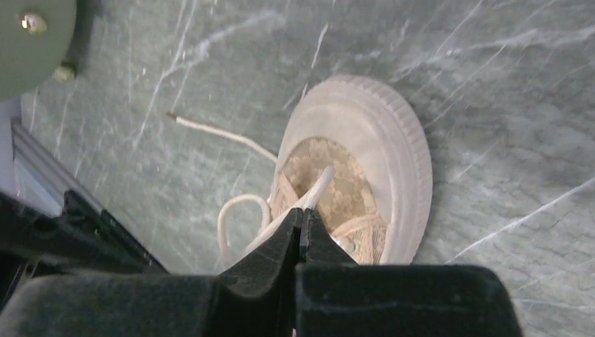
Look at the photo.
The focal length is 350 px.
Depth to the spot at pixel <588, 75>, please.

About 15.6cm

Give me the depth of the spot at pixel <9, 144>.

About 62.0cm

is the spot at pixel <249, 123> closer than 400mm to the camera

Yes

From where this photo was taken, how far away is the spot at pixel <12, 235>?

About 14.2cm

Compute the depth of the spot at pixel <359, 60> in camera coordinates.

About 22.4cm

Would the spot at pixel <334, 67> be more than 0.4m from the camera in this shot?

No

